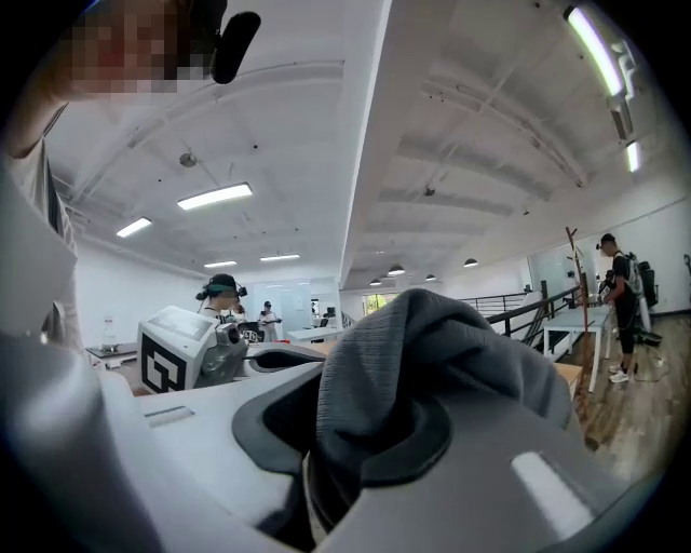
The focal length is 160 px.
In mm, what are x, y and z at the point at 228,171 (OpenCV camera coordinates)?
(-2129, -1986, 2270)

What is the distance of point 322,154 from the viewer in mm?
2403

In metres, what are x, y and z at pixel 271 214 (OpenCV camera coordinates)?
(-1.969, -1.755, 3.969)

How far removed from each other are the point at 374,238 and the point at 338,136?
3.80 m

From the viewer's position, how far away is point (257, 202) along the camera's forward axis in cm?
339.1

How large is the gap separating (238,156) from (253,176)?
0.56 metres

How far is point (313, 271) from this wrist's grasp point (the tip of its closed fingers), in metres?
6.55

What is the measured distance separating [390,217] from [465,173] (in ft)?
7.69

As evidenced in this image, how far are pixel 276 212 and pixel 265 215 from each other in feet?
1.17

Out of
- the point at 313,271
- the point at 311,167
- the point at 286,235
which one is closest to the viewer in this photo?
the point at 311,167

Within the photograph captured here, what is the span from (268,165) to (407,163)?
2.57m

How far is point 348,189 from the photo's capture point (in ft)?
11.07

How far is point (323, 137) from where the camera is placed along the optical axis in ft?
6.75

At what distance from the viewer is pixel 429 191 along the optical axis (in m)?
2.31

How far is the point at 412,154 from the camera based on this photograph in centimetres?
229.8

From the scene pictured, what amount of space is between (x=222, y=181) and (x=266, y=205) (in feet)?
3.93

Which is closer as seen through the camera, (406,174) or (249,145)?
(249,145)

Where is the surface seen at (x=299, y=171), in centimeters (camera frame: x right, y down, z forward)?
(-87.2, -207.4, 271.3)

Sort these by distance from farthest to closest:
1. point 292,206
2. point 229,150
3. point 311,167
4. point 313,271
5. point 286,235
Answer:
point 313,271, point 286,235, point 292,206, point 311,167, point 229,150

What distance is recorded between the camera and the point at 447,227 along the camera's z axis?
529.1cm

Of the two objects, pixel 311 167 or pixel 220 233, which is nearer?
pixel 311 167

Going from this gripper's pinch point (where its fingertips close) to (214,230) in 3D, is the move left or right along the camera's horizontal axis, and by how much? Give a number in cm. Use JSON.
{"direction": "left", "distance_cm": 399.9}

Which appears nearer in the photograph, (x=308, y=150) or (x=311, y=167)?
(x=308, y=150)

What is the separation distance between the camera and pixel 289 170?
264.6 centimetres

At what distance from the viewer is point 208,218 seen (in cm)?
350.9

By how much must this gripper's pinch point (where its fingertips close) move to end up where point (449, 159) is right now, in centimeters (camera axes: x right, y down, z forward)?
(193.0, -228.9, 220.3)
